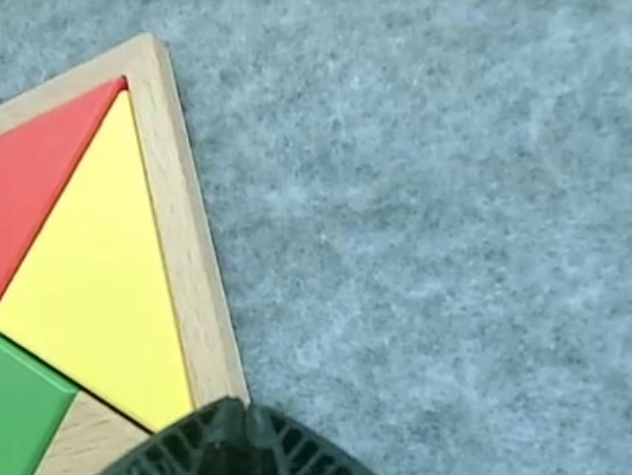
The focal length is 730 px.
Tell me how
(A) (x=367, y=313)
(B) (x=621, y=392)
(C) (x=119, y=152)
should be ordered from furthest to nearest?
(C) (x=119, y=152)
(A) (x=367, y=313)
(B) (x=621, y=392)

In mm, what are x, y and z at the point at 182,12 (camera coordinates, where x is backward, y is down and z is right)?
(-201, -61, -36)

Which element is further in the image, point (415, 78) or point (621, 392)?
point (415, 78)

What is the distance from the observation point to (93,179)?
18.0 cm

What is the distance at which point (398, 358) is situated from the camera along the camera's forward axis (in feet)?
0.496

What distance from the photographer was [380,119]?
0.563 feet

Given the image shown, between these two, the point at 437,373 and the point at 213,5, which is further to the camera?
the point at 213,5

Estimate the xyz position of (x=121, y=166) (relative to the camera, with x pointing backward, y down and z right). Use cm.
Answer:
(-17.8, -1.7, -4.7)

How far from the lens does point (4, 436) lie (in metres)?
0.163

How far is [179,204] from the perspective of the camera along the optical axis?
169 mm

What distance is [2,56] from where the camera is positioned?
218mm

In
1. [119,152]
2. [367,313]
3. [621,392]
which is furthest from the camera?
[119,152]

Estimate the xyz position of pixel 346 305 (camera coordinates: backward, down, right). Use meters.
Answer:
(-0.159, 0.015, 0.007)

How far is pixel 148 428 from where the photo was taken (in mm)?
155

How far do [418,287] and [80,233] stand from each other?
0.268 feet

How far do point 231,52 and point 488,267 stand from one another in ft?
0.289

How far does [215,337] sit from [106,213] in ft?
0.144

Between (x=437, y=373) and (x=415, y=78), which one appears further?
(x=415, y=78)

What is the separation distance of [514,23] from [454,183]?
3.9cm

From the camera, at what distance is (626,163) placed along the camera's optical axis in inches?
5.91

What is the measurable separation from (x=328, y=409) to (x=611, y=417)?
2.14 inches

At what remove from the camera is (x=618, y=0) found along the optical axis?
163 mm
